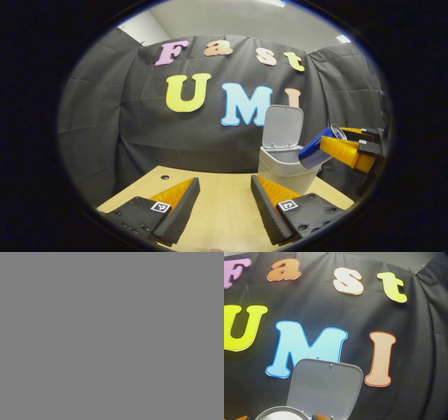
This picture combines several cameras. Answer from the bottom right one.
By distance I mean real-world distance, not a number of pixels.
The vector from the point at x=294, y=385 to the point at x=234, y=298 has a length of 685mm.
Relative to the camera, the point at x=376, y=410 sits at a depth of 650mm.
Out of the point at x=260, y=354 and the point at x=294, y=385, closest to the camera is the point at x=294, y=385.
